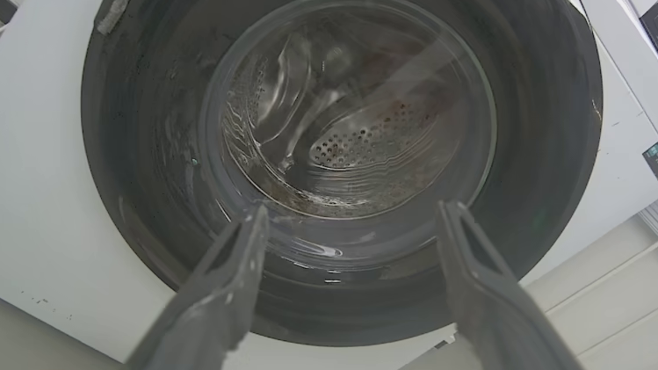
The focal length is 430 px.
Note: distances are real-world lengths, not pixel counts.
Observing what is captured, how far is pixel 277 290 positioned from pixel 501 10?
1.223ft

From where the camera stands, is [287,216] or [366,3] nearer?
[366,3]

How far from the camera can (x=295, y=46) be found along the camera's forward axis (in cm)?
44.4

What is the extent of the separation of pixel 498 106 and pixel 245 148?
0.920 ft

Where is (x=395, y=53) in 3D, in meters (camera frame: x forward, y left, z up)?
(0.436, -0.068, 0.135)

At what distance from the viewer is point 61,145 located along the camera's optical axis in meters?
0.456

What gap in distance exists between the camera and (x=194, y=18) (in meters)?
0.380

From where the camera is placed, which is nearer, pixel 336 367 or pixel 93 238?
pixel 93 238

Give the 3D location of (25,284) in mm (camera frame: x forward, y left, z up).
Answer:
(547, 374, -123)

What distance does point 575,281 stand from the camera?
5.677 feet

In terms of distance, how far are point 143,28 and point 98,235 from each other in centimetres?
25.6

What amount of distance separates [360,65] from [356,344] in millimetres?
333

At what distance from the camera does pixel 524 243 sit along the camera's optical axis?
1.515ft

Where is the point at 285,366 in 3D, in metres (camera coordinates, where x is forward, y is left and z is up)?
(0.616, 0.062, -0.259)

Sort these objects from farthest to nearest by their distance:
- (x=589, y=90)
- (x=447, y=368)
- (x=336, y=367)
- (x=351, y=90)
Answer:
1. (x=447, y=368)
2. (x=336, y=367)
3. (x=351, y=90)
4. (x=589, y=90)

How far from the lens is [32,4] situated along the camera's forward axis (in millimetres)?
391

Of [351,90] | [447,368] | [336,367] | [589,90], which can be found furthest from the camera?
[447,368]

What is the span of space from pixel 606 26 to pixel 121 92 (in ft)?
1.519

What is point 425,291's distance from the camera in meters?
0.503

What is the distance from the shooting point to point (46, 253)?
1.715 feet

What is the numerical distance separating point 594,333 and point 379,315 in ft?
5.569

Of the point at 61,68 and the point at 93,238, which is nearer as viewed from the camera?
the point at 61,68

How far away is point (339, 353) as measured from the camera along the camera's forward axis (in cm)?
60.3
